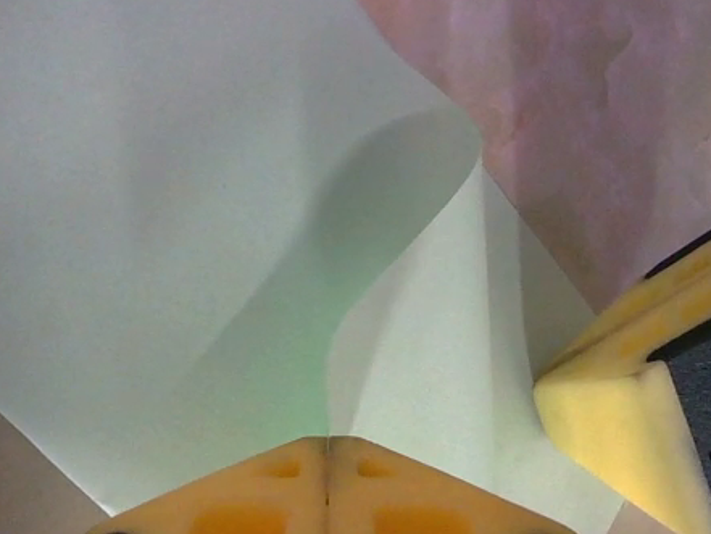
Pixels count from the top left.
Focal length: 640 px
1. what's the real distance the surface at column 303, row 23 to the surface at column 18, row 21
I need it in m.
About 0.052 m
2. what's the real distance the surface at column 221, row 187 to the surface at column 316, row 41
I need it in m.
About 0.037 m
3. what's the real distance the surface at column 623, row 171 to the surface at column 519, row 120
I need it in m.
About 0.036 m
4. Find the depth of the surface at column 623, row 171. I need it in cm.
About 16.6 cm
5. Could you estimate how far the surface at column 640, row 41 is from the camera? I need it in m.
About 0.176 m
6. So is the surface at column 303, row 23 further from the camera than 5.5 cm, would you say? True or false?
True
